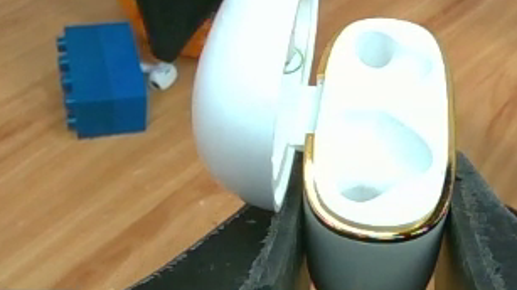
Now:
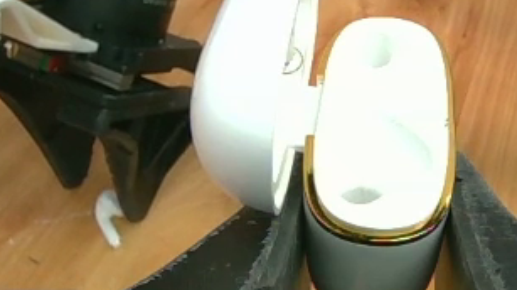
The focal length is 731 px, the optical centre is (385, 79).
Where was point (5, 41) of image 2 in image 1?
hidden
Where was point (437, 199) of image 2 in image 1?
moved
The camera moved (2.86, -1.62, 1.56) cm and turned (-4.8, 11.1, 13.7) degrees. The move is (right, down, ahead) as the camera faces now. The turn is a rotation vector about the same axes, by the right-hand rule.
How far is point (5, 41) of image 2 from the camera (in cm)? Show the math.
In image 1: hidden, so can't triangulate
Depth ≈ 28.5 cm
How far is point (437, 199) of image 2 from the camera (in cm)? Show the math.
In image 1: it moved, so can't triangulate
Depth ≈ 10.3 cm
